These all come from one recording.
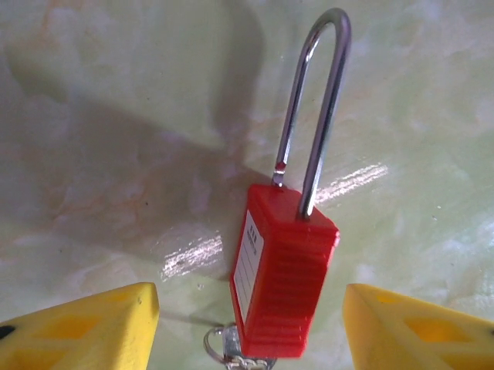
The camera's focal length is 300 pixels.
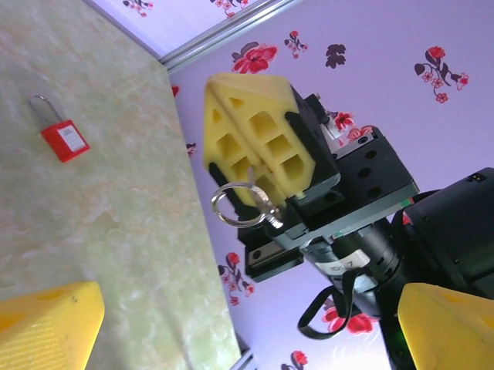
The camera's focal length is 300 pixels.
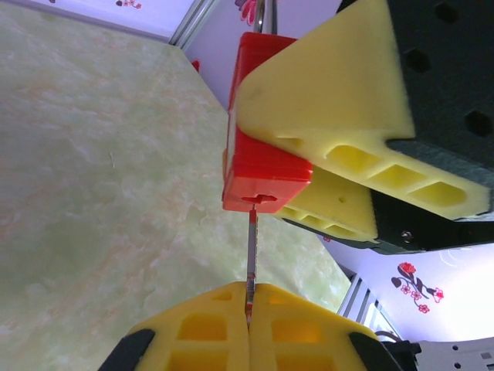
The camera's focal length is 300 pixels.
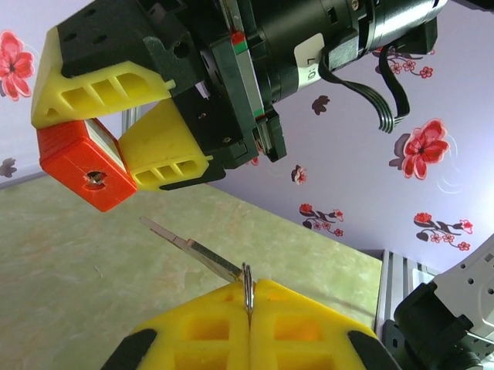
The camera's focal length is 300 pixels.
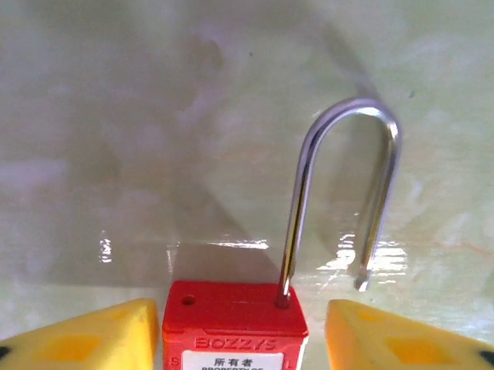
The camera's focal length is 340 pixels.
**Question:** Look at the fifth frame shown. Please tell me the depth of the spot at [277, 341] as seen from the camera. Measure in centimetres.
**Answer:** about 8.9 cm

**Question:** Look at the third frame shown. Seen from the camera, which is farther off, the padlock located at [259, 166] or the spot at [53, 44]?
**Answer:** the spot at [53, 44]

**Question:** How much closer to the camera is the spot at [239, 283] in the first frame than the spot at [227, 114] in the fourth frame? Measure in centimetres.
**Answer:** 4.0 cm

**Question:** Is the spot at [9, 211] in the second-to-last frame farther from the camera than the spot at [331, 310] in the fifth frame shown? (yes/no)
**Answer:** yes

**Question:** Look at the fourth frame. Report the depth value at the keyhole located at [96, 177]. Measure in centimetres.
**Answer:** about 13.3 cm

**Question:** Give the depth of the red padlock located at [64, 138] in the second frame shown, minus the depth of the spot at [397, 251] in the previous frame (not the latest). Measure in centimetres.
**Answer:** -29.0 cm

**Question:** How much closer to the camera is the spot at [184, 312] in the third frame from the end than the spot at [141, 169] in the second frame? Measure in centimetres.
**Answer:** 46.2 cm

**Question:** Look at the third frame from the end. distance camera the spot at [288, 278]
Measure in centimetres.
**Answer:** about 52.8 cm

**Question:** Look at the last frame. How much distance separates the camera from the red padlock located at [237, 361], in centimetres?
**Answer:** about 8.9 cm

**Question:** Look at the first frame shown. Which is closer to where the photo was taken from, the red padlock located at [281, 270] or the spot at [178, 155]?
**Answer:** the red padlock located at [281, 270]

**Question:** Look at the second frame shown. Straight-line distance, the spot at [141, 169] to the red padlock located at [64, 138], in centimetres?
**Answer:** about 16.6 cm

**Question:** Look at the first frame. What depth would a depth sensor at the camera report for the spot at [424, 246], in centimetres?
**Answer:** about 14.0 cm

